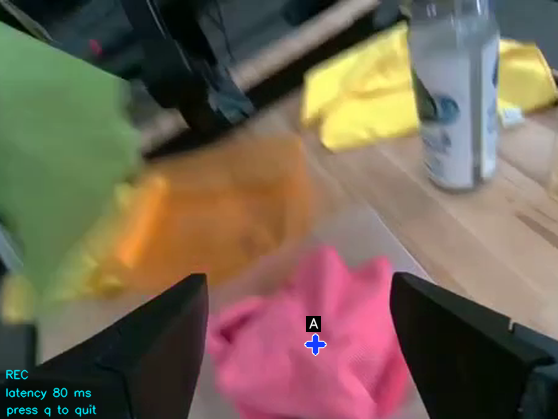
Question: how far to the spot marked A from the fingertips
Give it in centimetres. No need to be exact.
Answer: 22

